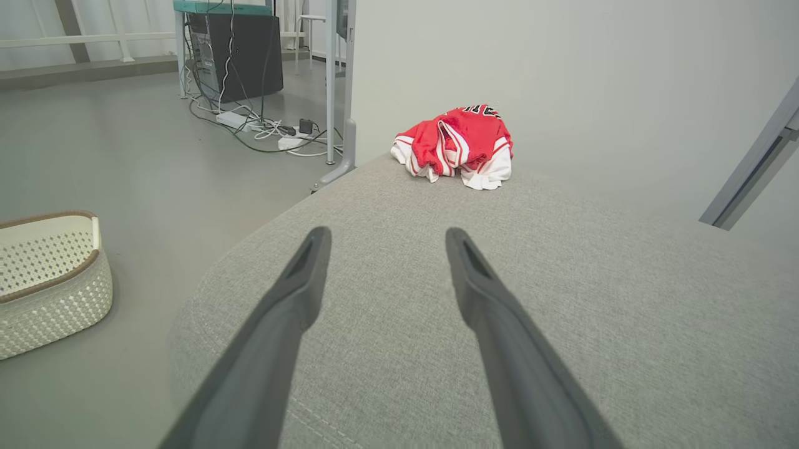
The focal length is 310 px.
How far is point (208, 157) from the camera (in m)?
1.234
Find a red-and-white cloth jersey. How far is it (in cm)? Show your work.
Position in the image: (462, 139)
Opposite edges: (392, 147), (512, 147)
Size in pixels = 512 - 392 = 120 px
Real size: about 18.8 cm
Distance = focal length * real size / size in pixels = 310 * 18.8 / 120 = 48.6 cm
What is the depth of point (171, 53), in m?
2.231
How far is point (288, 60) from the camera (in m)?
2.854
